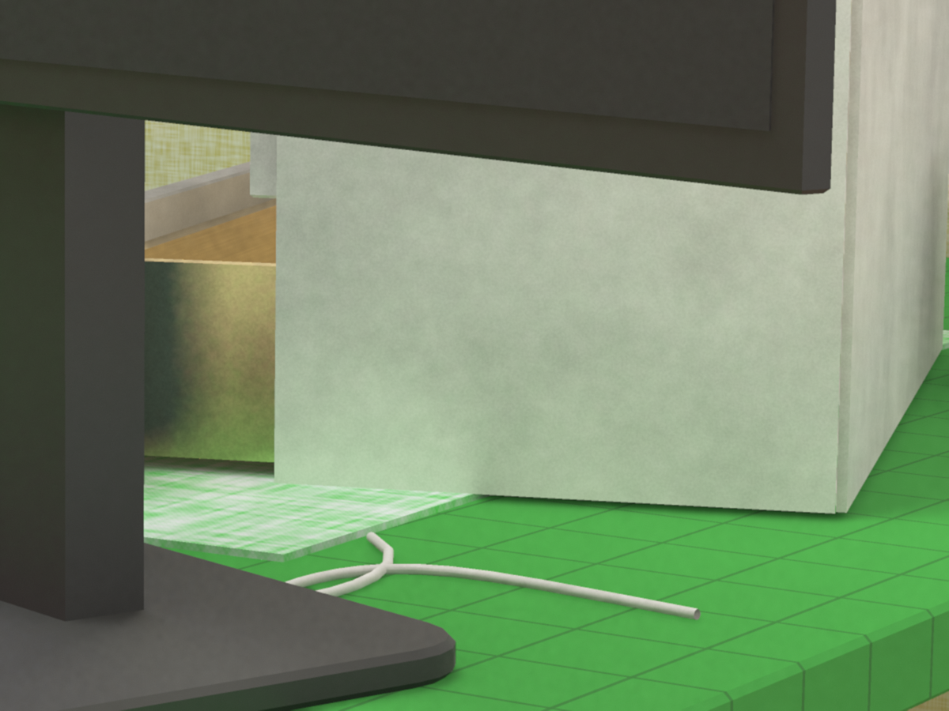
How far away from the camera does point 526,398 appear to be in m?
1.128

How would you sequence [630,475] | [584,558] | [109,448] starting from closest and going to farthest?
[109,448]
[584,558]
[630,475]

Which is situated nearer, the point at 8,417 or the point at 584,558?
the point at 8,417

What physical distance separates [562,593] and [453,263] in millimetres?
174

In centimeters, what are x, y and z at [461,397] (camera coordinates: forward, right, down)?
(113.2, -0.4, 1.4)

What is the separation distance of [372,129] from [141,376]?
164 mm

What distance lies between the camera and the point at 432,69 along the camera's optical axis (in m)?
0.746

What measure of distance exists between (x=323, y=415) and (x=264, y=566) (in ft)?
0.423

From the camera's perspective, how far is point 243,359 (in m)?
1.157

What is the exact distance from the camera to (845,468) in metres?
1.111

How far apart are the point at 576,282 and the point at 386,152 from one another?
77 mm

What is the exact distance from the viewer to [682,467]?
1.120 metres

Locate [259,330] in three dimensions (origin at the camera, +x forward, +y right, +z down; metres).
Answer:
(1.154, -0.073, -0.008)

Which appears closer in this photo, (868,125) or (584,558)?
(584,558)

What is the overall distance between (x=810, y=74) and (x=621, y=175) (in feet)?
1.482

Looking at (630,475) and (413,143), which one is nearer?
(413,143)

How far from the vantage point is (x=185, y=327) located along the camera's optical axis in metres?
1.160

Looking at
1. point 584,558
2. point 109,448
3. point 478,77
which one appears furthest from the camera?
point 584,558

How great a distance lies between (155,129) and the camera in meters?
2.197

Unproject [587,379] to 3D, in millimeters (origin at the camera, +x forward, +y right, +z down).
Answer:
(1122, 38, 8)

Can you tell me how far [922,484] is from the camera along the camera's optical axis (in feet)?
3.876

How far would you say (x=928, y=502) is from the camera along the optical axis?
114.8 centimetres

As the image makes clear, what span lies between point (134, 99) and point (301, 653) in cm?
14.7
